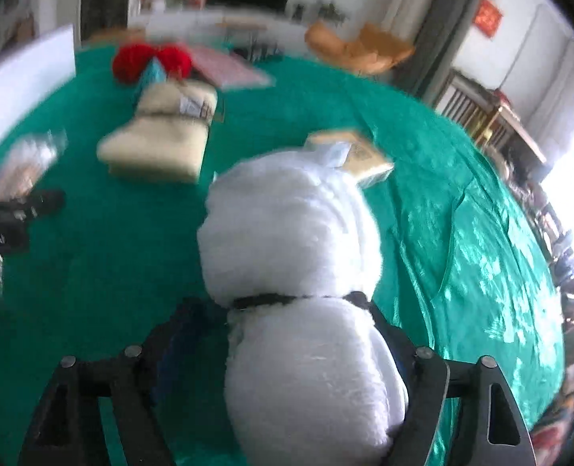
| measured depth of the rolled white towel at column 298, row 259 (cm) | 8.2 |
| measured depth of the pink packet at column 226, row 67 (cm) | 27.2 |
| measured depth of the point at column 143, row 142 (cm) | 12.9 |
| measured depth of the point at column 89, row 112 (cm) | 17.8 |
| measured depth of the point at column 403, row 193 (cm) | 22.0 |
| measured depth of the point at column 289, row 164 (cm) | 10.7 |
| Euclidean the point at column 383, row 77–the rolled white towel at column 298, row 259 (cm) | 284.0 |
| the point at column 69, row 166 range from camera (cm) | 13.5 |
